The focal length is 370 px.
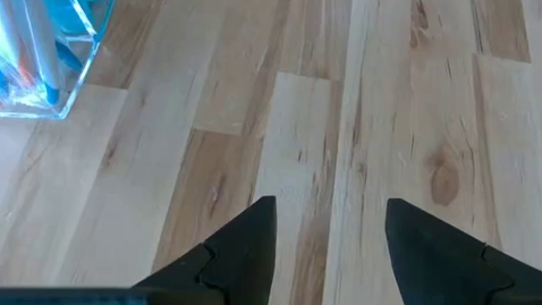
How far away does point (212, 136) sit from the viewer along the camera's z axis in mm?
223

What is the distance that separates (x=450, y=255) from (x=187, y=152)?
0.569 feet

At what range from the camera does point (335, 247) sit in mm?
196

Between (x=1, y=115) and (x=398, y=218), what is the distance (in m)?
0.238

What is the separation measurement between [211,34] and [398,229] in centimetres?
20.4

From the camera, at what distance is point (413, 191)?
0.209 m

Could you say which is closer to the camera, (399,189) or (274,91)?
(399,189)

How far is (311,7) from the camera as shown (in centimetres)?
26.5

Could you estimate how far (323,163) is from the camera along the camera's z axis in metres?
0.216

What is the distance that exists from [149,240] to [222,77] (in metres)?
0.109

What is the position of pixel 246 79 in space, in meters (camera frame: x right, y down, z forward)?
(-0.015, -0.047, 0.240)

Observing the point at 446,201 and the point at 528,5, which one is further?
the point at 528,5

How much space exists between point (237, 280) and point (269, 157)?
155 mm

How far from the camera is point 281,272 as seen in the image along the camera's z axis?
7.52 inches

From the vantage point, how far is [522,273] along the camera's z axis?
60 mm

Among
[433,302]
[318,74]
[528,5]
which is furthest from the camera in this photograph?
[528,5]

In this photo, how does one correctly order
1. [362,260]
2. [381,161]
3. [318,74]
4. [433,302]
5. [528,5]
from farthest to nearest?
[528,5] > [318,74] > [381,161] > [362,260] > [433,302]

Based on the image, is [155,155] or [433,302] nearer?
[433,302]

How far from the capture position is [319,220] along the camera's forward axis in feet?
0.663

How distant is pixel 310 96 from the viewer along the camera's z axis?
23.5 cm

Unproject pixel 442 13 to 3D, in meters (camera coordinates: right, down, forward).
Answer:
(0.128, -0.104, 0.265)

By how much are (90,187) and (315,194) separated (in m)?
0.125

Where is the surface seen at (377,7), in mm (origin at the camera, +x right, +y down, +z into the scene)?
(78, -107, 266)
